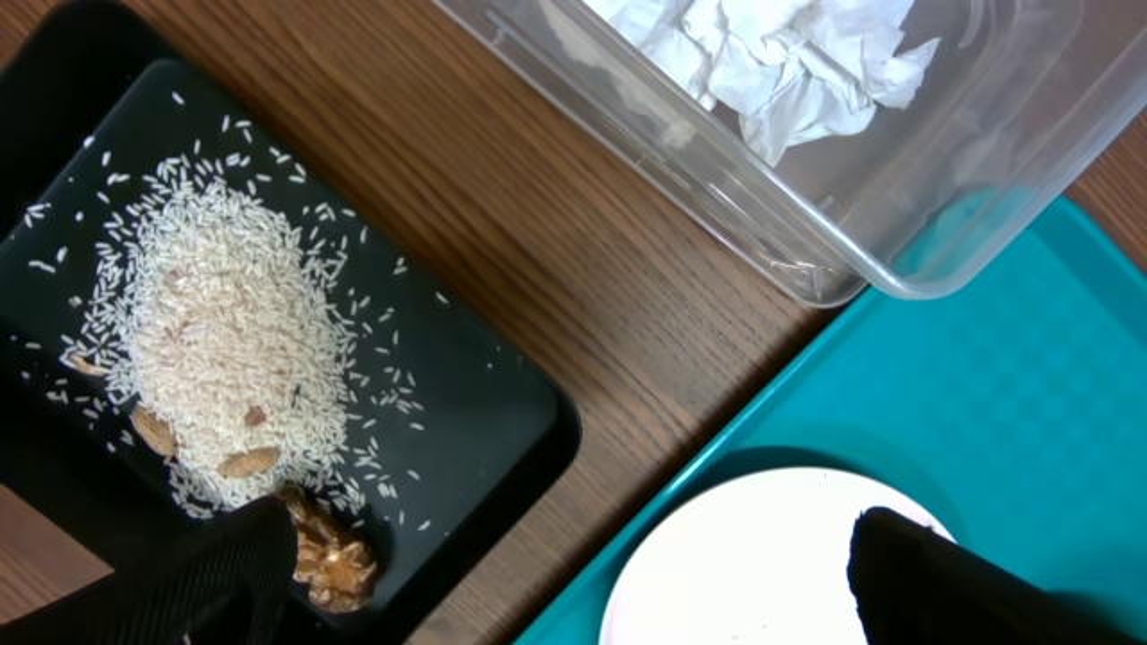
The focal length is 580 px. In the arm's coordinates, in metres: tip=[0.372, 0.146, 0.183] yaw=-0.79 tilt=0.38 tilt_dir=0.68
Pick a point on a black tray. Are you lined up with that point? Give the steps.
Black tray: at (94, 77)
Where the gripper would land: (558, 363)
Error right in the picture ≈ -0.203 m
Error up in the picture ≈ 0.126 m
Picture right, in the arm's axes = (cos(yaw), sin(yaw)) = (cos(-0.79), sin(-0.79)) = (0.704, -0.710)
Picture up, in the arm's axes = (-sin(yaw), cos(yaw)) = (0.710, 0.704)
Move = error right * picture right + error up * picture up = -0.203 * (0.704, -0.710) + 0.126 * (0.710, 0.704) = (-0.053, 0.233) m
Target = tip + move = (0.372, 0.146) + (-0.053, 0.233) = (0.319, 0.379) m
Distance to move = sqrt((-0.053)^2 + 0.233^2) = 0.239 m
Lined up (within 0.02 m)? 0.239 >= 0.02, so no
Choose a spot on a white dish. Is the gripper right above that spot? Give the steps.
White dish: at (735, 576)
Where the gripper would land: (558, 363)
Error right in the picture ≈ 0.090 m
Error up in the picture ≈ -0.108 m
Picture right, in the arm's axes = (cos(yaw), sin(yaw)) = (cos(-0.79), sin(-0.79)) = (0.704, -0.710)
Picture up, in the arm's axes = (-sin(yaw), cos(yaw)) = (0.710, 0.704)
Move = error right * picture right + error up * picture up = 0.090 * (0.704, -0.710) + (-0.108) * (0.710, 0.704) = (-0.013, -0.140) m
Target = tip + move = (0.372, 0.146) + (-0.013, -0.140) = (0.359, 0.006) m
Distance to move = sqrt((-0.013)^2 + (-0.140)^2) = 0.141 m
Lined up (within 0.02 m)? 0.141 >= 0.02, so no
